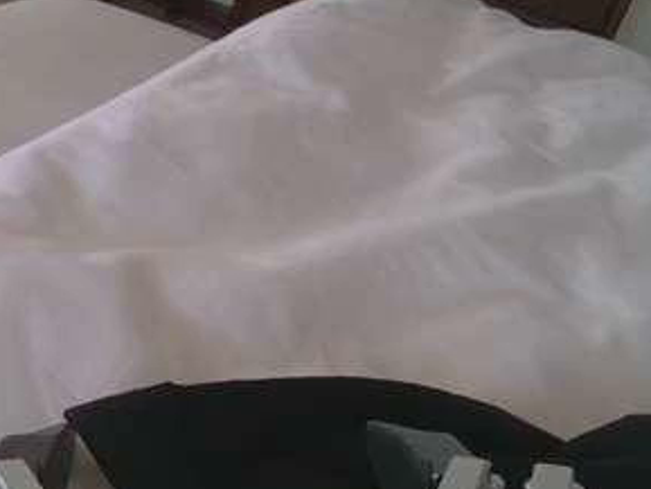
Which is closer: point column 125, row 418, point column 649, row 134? point column 125, row 418
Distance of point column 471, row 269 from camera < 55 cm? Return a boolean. true
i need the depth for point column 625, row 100 97.3 cm
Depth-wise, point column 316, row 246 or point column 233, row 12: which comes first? point column 316, row 246
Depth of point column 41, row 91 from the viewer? 98.2 cm
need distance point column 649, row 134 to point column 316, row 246 57.6 cm
